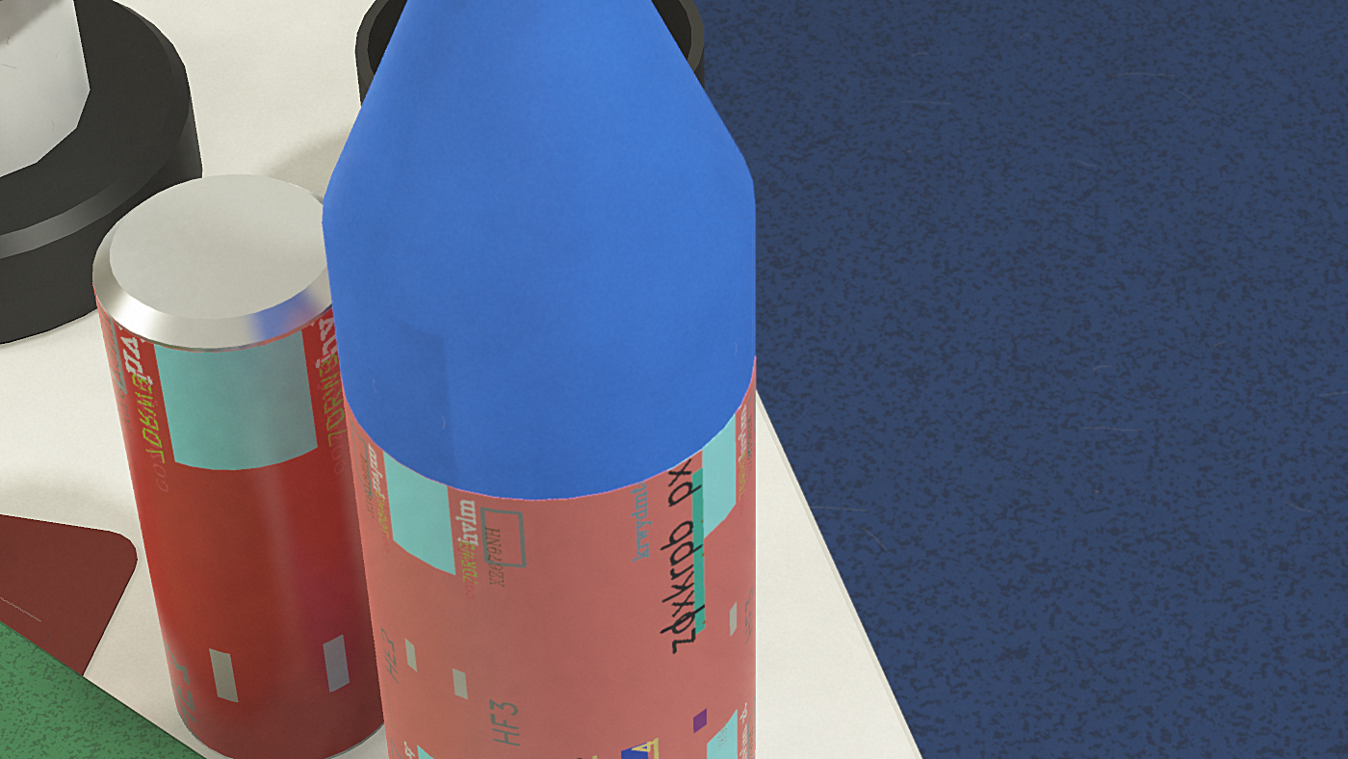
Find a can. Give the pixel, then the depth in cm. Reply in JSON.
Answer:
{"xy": [242, 464], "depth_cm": 60.8}

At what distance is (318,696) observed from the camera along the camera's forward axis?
659 millimetres

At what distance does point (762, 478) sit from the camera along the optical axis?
743 millimetres

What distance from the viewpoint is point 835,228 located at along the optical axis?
7.170ft

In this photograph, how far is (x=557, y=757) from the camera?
22.53 inches

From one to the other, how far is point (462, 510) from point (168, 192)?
0.124 m

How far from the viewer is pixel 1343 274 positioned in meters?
2.138

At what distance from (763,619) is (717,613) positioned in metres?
0.141

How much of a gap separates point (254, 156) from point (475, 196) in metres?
0.357

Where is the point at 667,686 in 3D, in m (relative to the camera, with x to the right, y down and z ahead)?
(-0.001, 0.058, 0.568)

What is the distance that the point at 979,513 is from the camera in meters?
1.969

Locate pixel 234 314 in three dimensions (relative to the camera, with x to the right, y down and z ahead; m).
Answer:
(-0.086, -0.013, 0.588)

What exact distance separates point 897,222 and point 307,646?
1.570 m

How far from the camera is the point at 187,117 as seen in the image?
803mm

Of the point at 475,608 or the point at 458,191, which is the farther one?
the point at 475,608

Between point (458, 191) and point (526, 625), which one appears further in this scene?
point (526, 625)

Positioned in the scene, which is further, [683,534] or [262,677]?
[262,677]

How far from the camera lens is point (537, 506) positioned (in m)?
0.527
